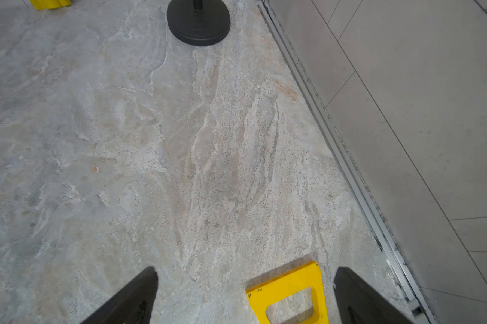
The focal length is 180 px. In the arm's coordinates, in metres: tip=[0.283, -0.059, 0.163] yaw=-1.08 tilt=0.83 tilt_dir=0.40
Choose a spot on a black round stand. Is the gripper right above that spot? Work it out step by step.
Black round stand: at (198, 21)
Going straight down, the gripper lands at: (235, 255)
Offset right in the image ≈ -0.080 m
Offset up in the image ≈ 0.368 m
Image right, in the arm's axes = (cos(yaw), sin(yaw)) = (cos(-1.08), sin(-1.08)) = (0.471, -0.882)
Image up, in the arm's axes = (-sin(yaw), cos(yaw)) = (0.882, 0.471)
Move = offset right * image right + offset up * image up = -0.080 * (0.471, -0.882) + 0.368 * (0.882, 0.471) = (0.287, 0.244) m
New position = tip + move = (0.283, -0.059) + (0.287, 0.244) = (0.570, 0.185) m
Length of the move = sqrt(0.287^2 + 0.244^2) = 0.377 m
Lined up (within 0.02 m)? 0.377 >= 0.02, so no
